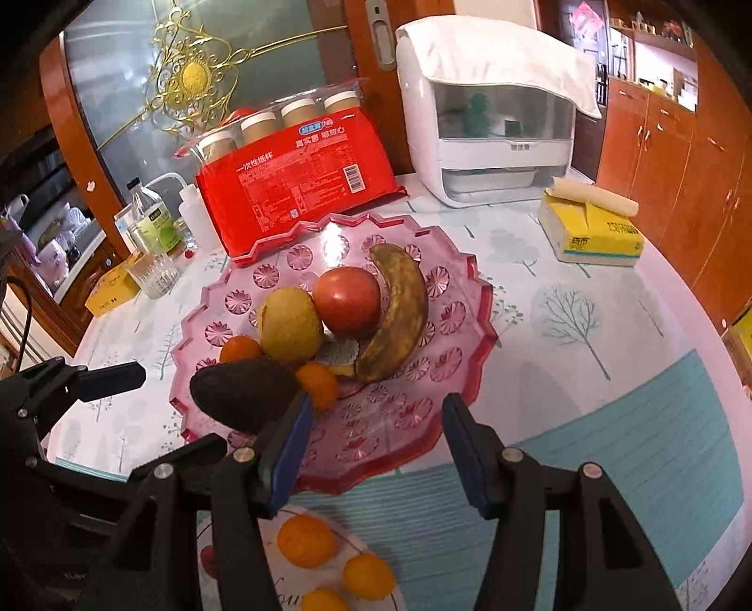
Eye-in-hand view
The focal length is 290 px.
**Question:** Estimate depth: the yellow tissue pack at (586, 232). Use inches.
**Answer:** roughly 10.1 inches

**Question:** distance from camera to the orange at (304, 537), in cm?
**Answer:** roughly 14.2 centimetres

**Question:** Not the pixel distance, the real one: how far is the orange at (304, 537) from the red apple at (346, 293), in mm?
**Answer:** roughly 186 millimetres

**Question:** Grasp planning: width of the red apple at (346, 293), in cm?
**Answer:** roughly 5.5 centimetres

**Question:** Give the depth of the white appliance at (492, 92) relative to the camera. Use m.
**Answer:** roughly 0.261 metres

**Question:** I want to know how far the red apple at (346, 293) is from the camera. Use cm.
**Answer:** roughly 23.3 centimetres

